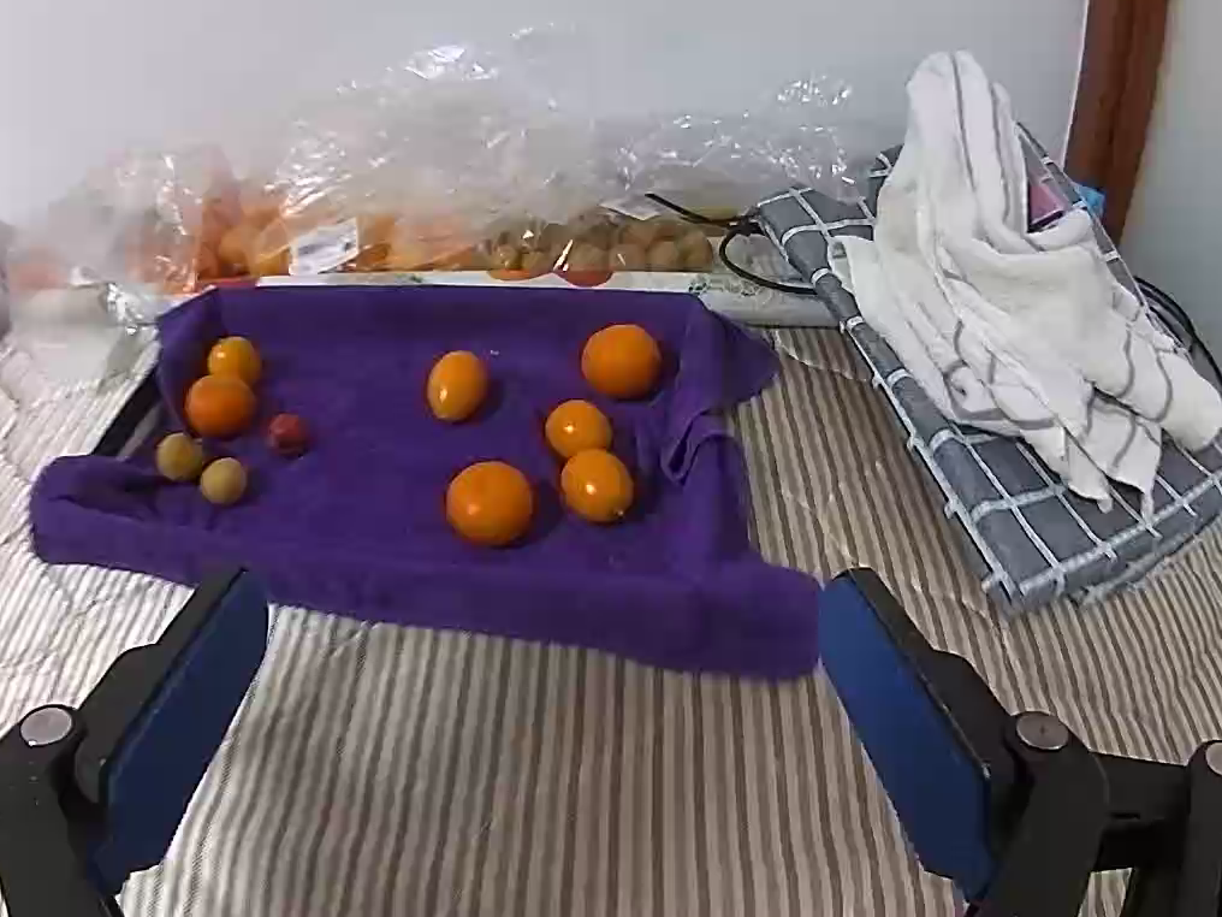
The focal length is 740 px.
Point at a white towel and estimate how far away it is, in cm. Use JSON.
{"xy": [1013, 325], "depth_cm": 31.5}
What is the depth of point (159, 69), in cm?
54.6
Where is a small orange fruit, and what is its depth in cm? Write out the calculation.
Location: (492, 498)
Edges: (445, 503), (533, 503)
Size in pixels = 533 - 445 = 88 px
Actual size ~ 4.0 cm
Distance from the camera = focal length * actual size / size in pixels = 740 * 4.0 / 88 = 33.6 cm
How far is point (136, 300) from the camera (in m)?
0.495
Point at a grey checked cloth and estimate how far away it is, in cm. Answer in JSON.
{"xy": [1040, 542], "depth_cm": 27.7}
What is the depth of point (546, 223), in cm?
50.0
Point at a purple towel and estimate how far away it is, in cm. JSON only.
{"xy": [345, 526], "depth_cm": 35.1}
